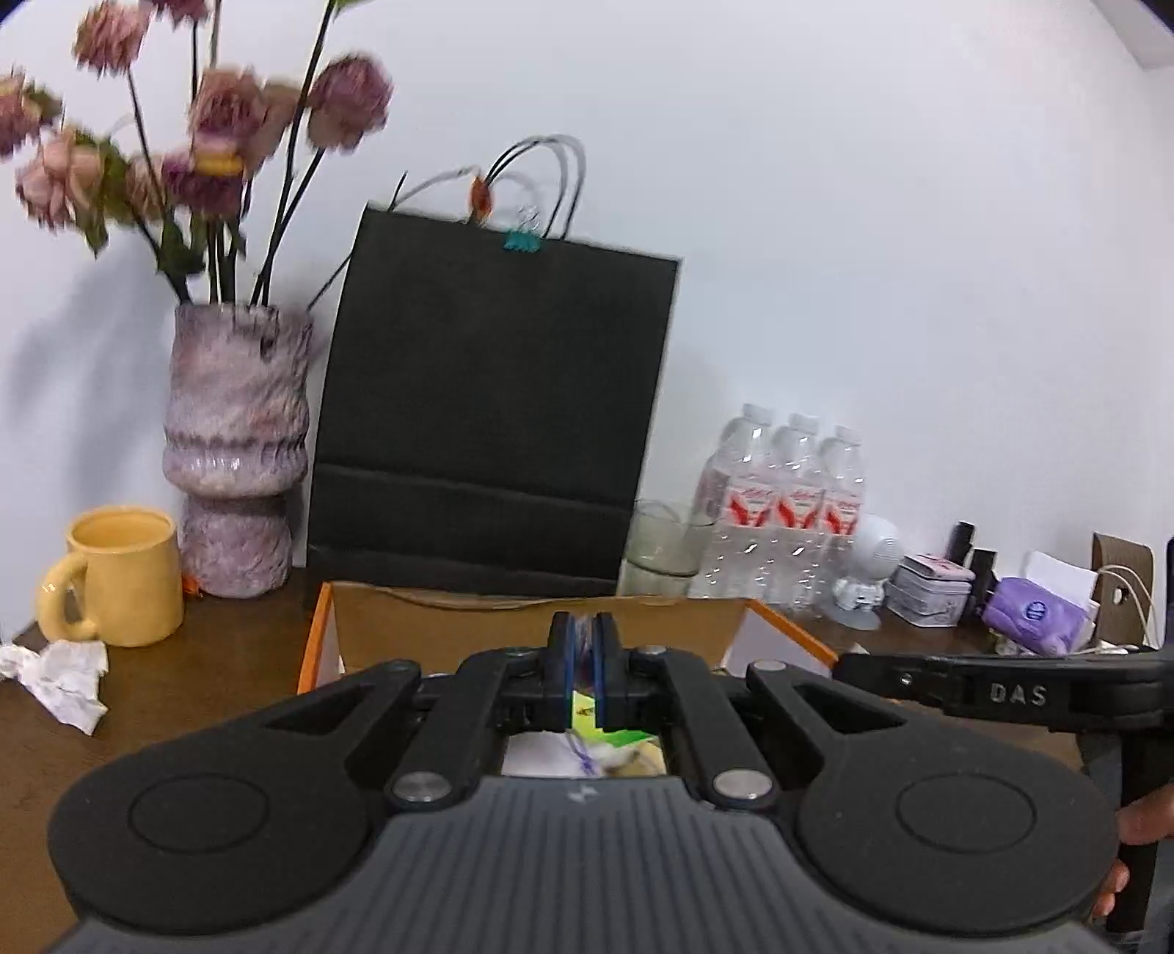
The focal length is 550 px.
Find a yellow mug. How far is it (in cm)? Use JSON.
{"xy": [119, 568], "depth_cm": 26.7}
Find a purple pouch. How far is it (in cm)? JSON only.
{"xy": [1029, 614], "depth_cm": 49.4}
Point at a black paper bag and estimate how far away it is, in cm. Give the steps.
Location: (486, 398)
Edges: (324, 395), (644, 448)
Size in the image = √((644 - 324)² + (448 - 395)²) = 324 px
Actual size ≈ 24.9 cm
Depth = focal length × actual size / size in the image = 550 × 24.9 / 324 = 42.3 cm
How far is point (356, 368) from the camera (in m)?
0.374
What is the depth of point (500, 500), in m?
0.421
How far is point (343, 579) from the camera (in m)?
0.401
